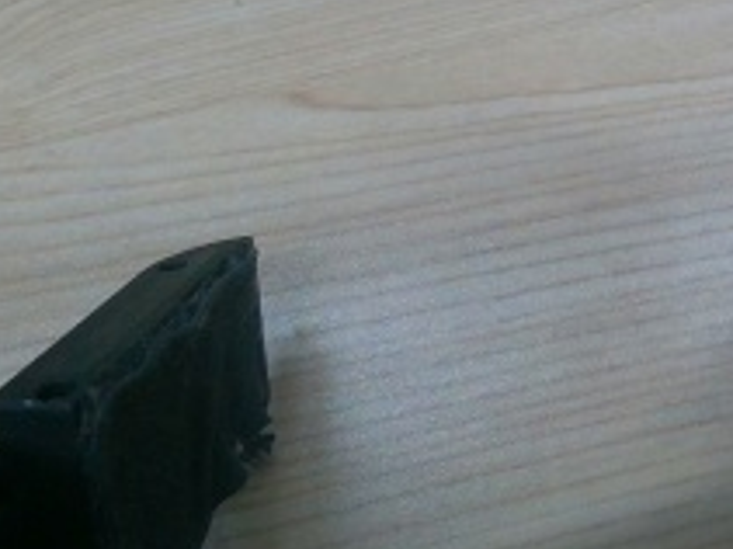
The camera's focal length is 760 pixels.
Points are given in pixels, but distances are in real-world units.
[INFO] the spot at (491, 112) to the spot at (595, 15) straight line: 28 mm
[INFO] the spot at (182, 488) to the spot at (390, 342) straight line: 41 mm
[INFO] the spot at (411, 262) to the spot at (185, 380) straight line: 45 mm
[INFO] the spot at (491, 112) range from camera: 123 mm
[INFO] measured depth of the spot at (390, 342): 110 mm
